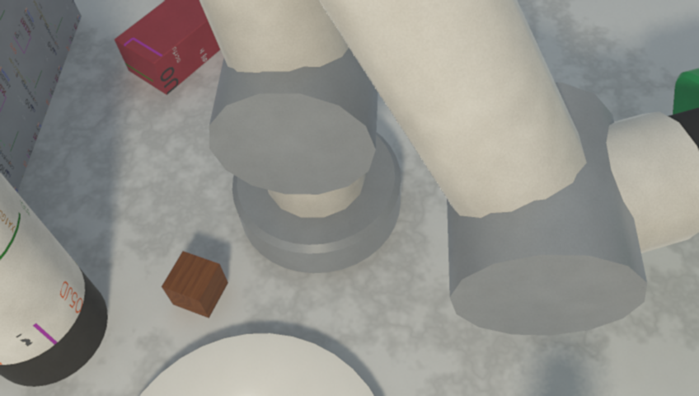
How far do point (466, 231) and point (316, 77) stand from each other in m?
0.10

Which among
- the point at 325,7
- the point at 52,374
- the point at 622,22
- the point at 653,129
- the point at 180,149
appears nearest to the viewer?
the point at 325,7

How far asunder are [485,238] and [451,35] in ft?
0.30

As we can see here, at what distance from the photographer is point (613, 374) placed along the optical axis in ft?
1.32

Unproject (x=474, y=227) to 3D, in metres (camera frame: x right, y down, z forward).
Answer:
(0.056, 0.013, 0.301)

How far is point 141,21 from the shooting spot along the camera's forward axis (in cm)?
54.0

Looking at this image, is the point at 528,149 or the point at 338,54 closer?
the point at 528,149

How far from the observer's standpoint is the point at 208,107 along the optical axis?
53.5 centimetres

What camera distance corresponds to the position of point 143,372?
41.8cm

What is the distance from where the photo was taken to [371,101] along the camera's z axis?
0.35 meters

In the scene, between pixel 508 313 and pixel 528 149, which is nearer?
pixel 528 149

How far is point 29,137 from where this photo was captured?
0.52 m

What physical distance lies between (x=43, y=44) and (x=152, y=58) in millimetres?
95

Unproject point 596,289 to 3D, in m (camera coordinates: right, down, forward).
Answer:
(0.108, 0.040, 0.296)

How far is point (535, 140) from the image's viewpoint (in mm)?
274

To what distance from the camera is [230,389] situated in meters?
0.40

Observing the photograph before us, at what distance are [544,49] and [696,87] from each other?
181mm
